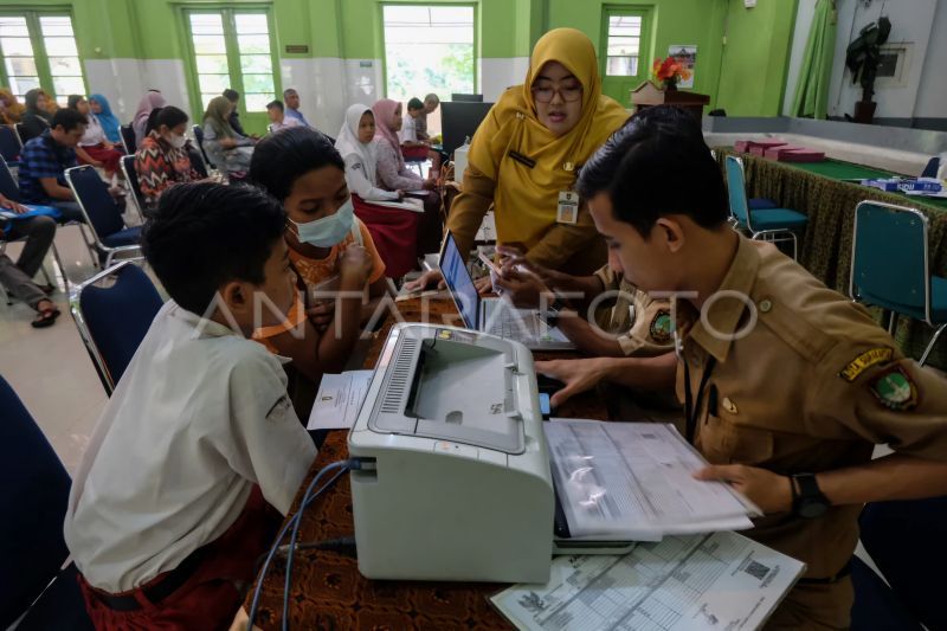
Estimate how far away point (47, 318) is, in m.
3.441
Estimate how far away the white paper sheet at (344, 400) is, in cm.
110.2
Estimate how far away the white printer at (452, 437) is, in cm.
64.3
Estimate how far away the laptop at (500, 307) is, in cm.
140.6
